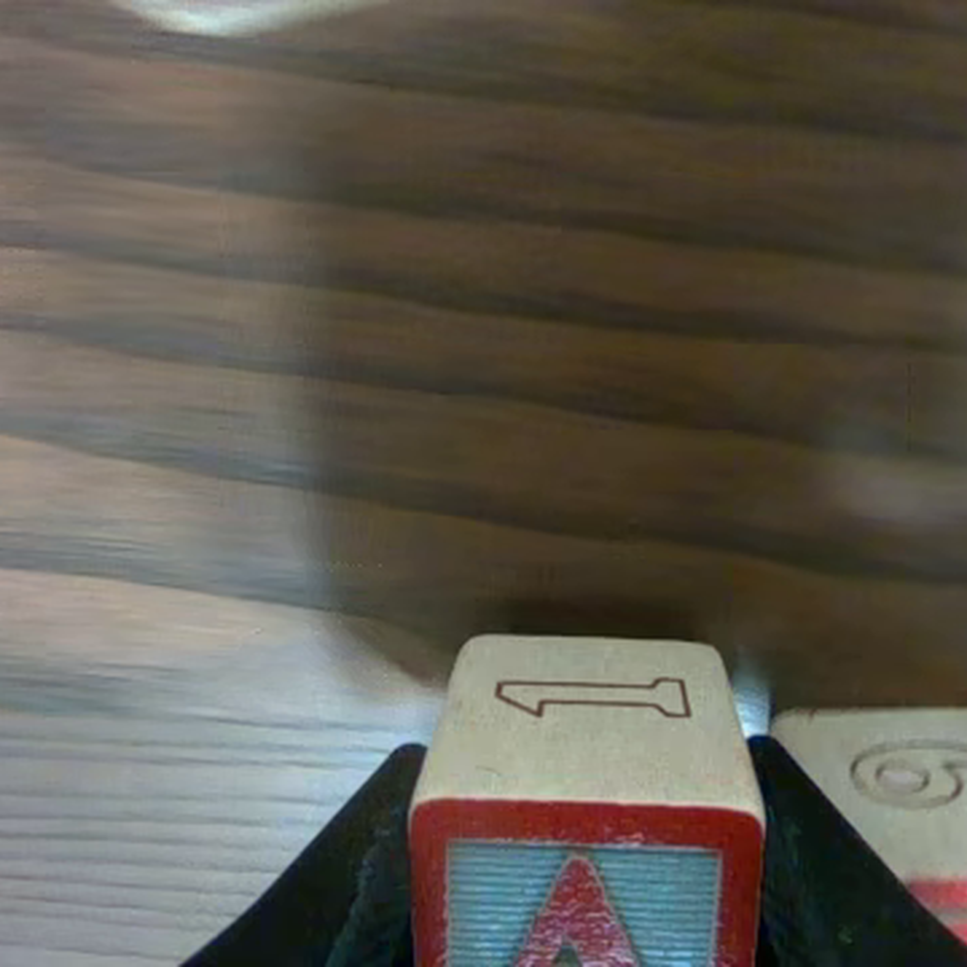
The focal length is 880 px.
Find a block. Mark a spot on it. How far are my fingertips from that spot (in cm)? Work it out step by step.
Where the fingertips would meet: at (559, 793), depth ~ 9.5 cm
Block: at (589, 809), depth ~ 7.2 cm
Forward = object depth - fingertip depth = 7.2 - 9.5 = -2.3 cm
Right of the fingertips ~ 0.3 cm
Down from the fingertips ~ -0.7 cm
Straight-line distance = sqrt(forward**2 + right**2 + down**2) = sqrt((-2.3)**2 + 0.3**2 + (-0.7)**2) = 2.4 cm
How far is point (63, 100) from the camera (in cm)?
9.4
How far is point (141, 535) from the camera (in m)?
0.106
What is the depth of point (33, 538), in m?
0.106
